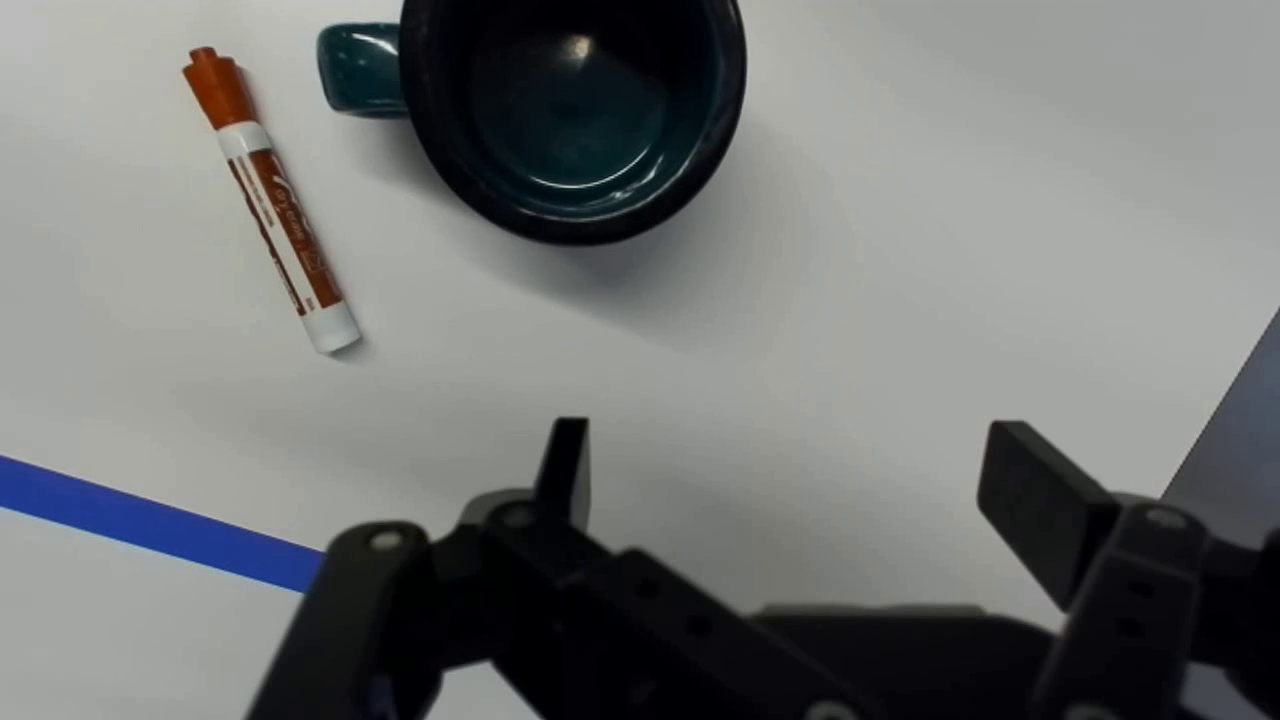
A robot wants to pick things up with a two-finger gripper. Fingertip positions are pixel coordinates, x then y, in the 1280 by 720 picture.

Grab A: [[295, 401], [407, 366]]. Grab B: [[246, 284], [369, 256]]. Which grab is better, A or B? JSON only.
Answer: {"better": "B", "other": "misses"}

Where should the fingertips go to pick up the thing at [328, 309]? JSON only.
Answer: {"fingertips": [[232, 222], [325, 191]]}

